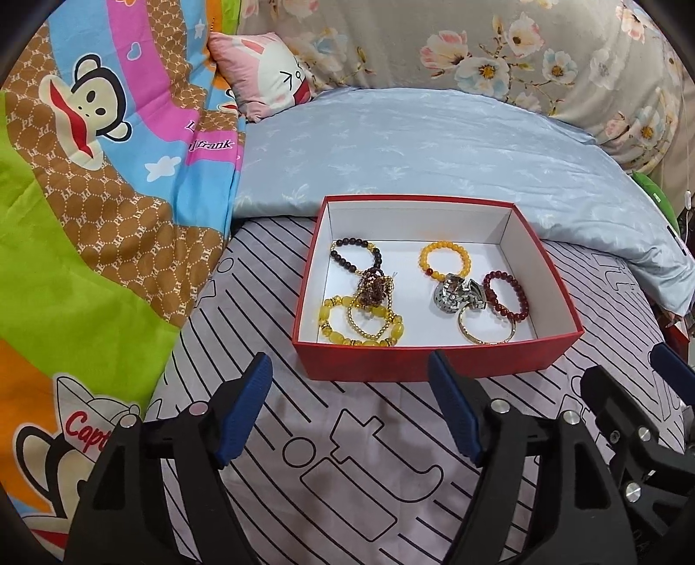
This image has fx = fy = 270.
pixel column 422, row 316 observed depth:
24.8 centimeters
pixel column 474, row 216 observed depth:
28.6 centimeters
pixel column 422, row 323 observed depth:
24.3 centimeters
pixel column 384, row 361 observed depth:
17.5 centimeters
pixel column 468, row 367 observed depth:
18.1 centimeters
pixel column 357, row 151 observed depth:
43.2 centimeters
